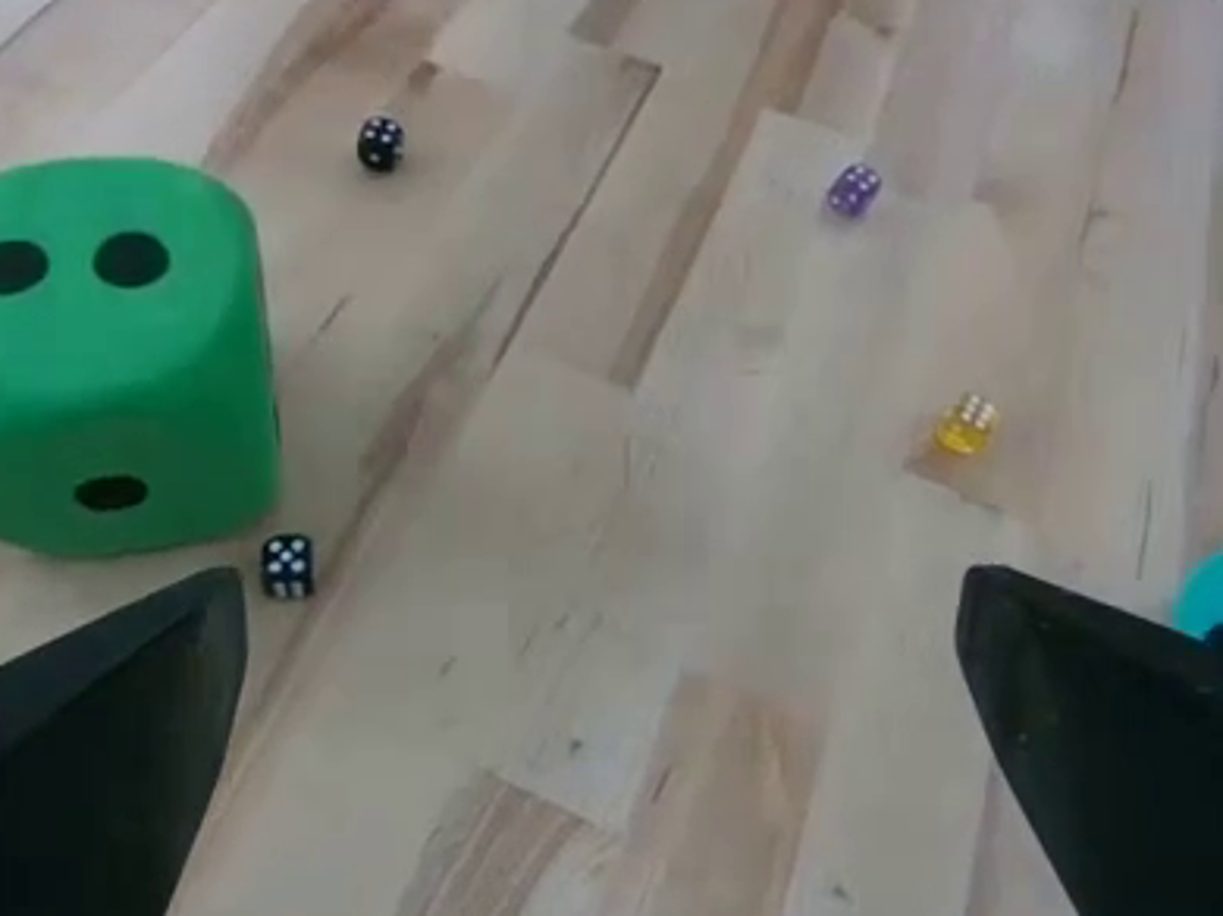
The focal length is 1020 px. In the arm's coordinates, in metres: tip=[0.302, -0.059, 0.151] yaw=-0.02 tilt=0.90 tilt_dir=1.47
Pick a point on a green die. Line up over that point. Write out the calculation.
Green die: pixel (92, 352)
Going straight down, the gripper lands at: (492, 852)
Error right in the image ≈ -0.096 m
Error up in the image ≈ 0.089 m
Image right, in the arm's axes = (cos(yaw), sin(yaw)) = (cos(-0.02), sin(-0.02)) = (1.000, -0.020)
Image up, in the arm's axes = (-sin(yaw), cos(yaw)) = (0.020, 1.000)
Move = error right × image right + error up × image up = -0.096 × (1.000, -0.020) + 0.089 × (0.020, 1.000) = (-0.094, 0.091) m
Target = tip + move = (0.302, -0.059) + (-0.094, 0.091) = (0.208, 0.032) m
Distance to move = √((-0.094)² + 0.091²) = 0.131 m
Lined up before the move (within 0.02 m)? 0.131 ≥ 0.02, so no
